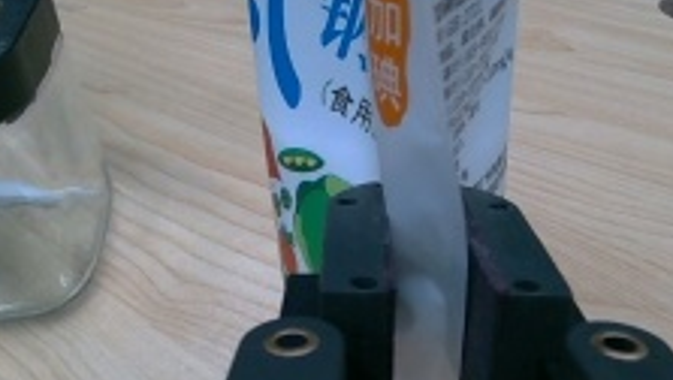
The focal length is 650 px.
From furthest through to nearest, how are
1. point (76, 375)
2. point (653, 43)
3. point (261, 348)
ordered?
point (653, 43)
point (76, 375)
point (261, 348)

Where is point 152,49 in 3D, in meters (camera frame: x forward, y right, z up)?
(0.347, -0.096, 0.073)

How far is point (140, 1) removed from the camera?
402mm

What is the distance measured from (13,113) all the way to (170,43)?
198 mm

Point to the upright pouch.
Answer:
(390, 52)

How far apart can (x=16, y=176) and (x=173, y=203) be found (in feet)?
0.23

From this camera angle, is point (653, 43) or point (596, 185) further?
point (653, 43)

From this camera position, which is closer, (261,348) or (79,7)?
(261,348)

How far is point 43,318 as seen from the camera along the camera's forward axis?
19.9 centimetres

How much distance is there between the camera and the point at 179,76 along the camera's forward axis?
1.054 ft

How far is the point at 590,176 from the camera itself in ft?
0.80

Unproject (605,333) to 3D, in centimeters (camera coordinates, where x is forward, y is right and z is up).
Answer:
(6.9, 2.9, -1.6)

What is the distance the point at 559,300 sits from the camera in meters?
0.07

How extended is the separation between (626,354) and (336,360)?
0.03m

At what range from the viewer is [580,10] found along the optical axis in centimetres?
36.7

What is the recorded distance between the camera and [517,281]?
75 mm

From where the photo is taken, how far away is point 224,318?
195 millimetres

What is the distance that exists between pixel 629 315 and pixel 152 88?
0.23 metres
